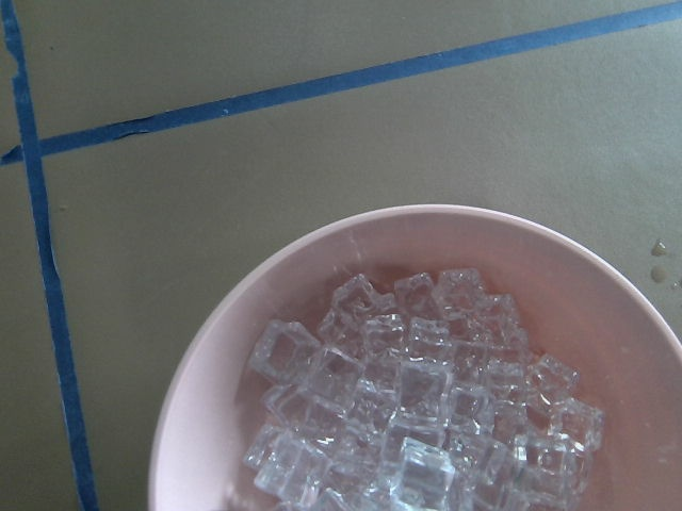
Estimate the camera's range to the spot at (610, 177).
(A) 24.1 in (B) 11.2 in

(B)

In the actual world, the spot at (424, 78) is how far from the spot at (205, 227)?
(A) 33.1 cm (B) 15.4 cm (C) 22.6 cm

(B)

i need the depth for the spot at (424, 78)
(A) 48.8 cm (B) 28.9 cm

(B)

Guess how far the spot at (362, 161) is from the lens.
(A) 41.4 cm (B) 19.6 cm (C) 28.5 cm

(C)

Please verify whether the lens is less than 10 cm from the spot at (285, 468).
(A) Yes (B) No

(B)

